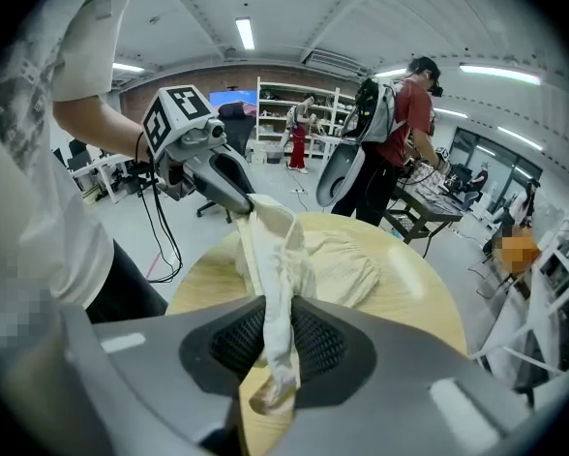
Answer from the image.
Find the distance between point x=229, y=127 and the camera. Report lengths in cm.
133.8cm
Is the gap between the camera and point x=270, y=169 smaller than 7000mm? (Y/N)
Y
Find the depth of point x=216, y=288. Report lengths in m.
0.232m
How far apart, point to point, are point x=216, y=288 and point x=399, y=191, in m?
1.308m
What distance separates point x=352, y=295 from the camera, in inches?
8.7in
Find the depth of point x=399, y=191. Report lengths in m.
0.954m
